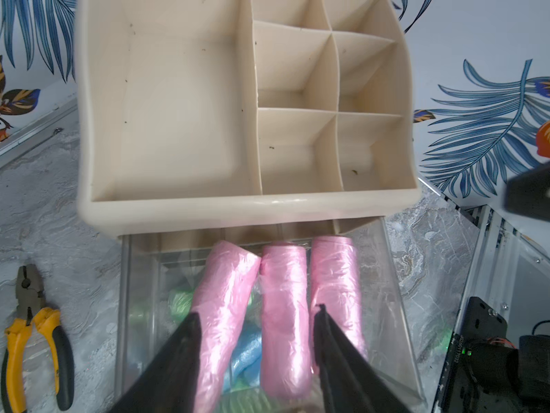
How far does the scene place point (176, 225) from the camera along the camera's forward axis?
0.126 meters

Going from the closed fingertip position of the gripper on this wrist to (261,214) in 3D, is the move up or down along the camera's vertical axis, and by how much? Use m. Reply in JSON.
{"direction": "up", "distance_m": 0.042}

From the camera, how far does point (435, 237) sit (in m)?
0.484

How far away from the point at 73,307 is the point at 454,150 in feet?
2.350

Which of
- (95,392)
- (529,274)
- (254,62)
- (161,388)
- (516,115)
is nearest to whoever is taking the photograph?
(161,388)

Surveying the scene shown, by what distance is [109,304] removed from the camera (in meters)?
0.298

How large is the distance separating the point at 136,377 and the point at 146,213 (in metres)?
0.088

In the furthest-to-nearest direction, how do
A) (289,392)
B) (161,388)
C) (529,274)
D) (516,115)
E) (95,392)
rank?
(529,274) → (516,115) → (95,392) → (289,392) → (161,388)

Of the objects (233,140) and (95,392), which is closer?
(233,140)

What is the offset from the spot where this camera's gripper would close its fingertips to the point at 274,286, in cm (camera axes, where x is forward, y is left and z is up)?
(7.9, -0.5, -1.0)

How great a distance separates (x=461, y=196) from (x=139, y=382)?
703 mm

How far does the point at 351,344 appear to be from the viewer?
3.21 inches

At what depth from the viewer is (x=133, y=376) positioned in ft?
0.407

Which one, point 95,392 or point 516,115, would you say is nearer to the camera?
point 95,392

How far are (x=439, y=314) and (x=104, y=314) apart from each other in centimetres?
53.0

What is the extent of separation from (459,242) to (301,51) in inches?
20.31

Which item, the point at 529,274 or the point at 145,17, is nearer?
the point at 145,17

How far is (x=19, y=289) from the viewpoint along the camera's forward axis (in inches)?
10.30

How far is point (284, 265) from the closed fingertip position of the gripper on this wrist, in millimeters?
82

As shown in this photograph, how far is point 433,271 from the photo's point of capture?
457mm

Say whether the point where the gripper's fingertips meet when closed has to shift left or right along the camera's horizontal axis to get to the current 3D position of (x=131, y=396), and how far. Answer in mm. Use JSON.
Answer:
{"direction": "left", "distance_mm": 29}

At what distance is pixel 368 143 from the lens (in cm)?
18.2

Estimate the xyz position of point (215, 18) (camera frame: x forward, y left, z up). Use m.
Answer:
(0.171, 0.047, 0.137)

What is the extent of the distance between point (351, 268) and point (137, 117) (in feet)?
0.621

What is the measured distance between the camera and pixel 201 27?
17.3cm

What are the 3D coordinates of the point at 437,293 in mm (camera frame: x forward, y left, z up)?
(445, -292, -146)

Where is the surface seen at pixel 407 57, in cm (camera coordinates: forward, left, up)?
(16.2, -9.1, 9.7)
